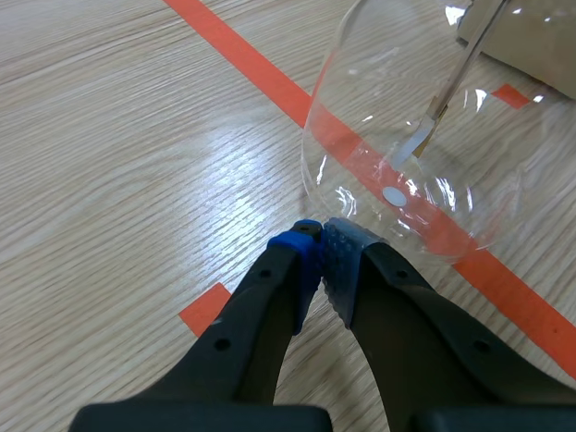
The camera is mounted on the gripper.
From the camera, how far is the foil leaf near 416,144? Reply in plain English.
The foil leaf near 416,144 lies at roughly 19.3 centimetres from the camera.
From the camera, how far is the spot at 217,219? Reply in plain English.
The spot at 217,219 lies at roughly 16.2 centimetres from the camera.
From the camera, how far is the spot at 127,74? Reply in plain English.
The spot at 127,74 lies at roughly 20.8 centimetres from the camera.
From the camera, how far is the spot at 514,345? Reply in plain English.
The spot at 514,345 lies at roughly 14.1 centimetres from the camera.
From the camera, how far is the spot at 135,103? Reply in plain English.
The spot at 135,103 lies at roughly 19.6 centimetres from the camera.
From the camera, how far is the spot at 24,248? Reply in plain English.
The spot at 24,248 lies at roughly 15.0 centimetres from the camera.
